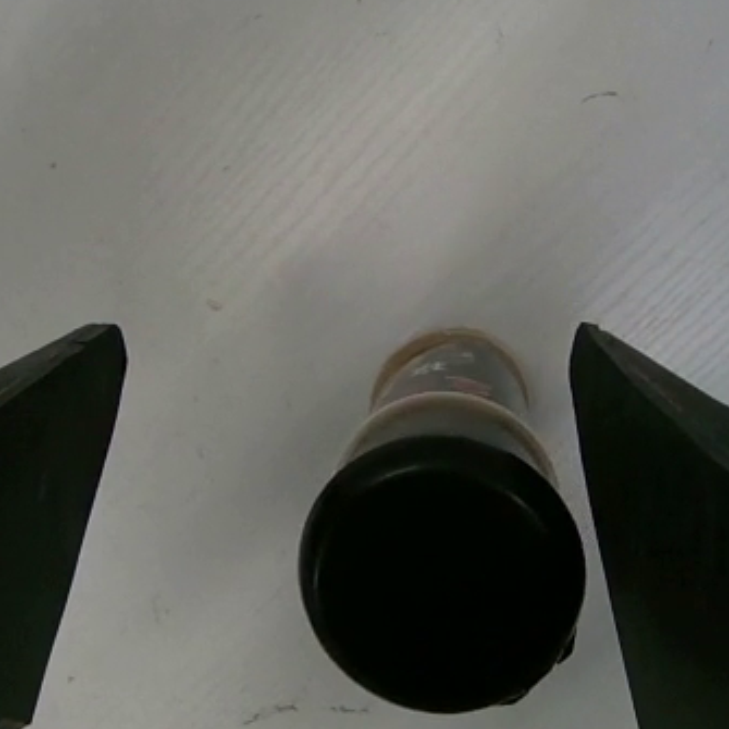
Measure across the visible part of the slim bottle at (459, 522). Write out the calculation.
Physical span ≈ 3.8 cm
Opposite edges: (301, 581), (555, 488)
Span in pixels = sqrt((555 - 301)^2 + (581 - 488)^2) = 270 px
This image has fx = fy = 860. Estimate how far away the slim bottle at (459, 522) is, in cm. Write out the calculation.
Distance = focal length * physical span / span in pixels = 860 * 3.8 / 270 = 12.1 cm
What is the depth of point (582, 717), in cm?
22.4
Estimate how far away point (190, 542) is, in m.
0.231
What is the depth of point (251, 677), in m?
0.232
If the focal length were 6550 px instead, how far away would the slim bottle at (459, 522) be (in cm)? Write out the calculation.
Distance = focal length * physical span / span in pixels = 6550 * 3.8 / 270 = 92.2 cm
